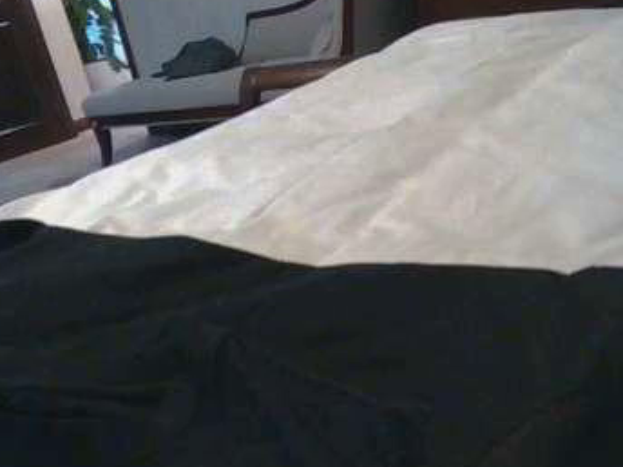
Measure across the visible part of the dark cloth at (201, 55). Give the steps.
Physical span ≈ 42.0 cm
Edge pixels: (163, 62), (235, 50)
Apparent span = √((235 − 163)² + (62 − 50)²) = 73 px
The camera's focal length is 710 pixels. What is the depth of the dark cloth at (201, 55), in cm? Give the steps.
Depth = focal length × physical span ÷ apparent span = 710 × 42.0 ÷ 73 = 408.5 cm
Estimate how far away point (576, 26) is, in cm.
126.7
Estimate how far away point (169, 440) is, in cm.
28.8
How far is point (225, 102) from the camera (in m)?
3.405
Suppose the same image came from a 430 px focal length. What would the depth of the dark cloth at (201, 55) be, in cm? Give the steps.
Depth = focal length × physical span ÷ apparent span = 430 × 42.0 ÷ 73 = 247.4 cm
